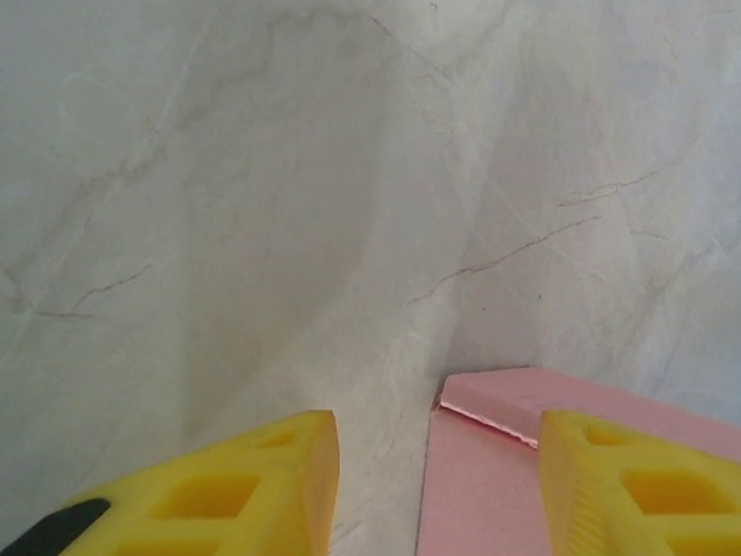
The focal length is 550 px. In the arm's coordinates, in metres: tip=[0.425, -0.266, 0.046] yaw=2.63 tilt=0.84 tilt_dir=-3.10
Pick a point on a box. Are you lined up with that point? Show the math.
Box: at (483, 490)
Spot straight below the gripper: (357, 405)
Gap right in the image ≈ 0.020 m
Gap up in the image ≈ -0.020 m
Image right, in the arm's axes = (cos(yaw), sin(yaw)) = (cos(2.63), sin(2.63)) = (-0.872, 0.490)
Image up, in the arm's axes = (-sin(yaw), cos(yaw)) = (-0.490, -0.872)
Move = gap right × image right + gap up × image up = 0.020 × (-0.872, 0.490) + (-0.020) × (-0.490, -0.872) = (-0.008, 0.027) m
Goal = tip + move = (0.425, -0.266) + (-0.008, 0.027) = (0.417, -0.239) m
Length of the move = √((-0.008)² + 0.027²) = 0.028 m
Lined up (within 0.02 m)? 0.028 ≥ 0.02, so no
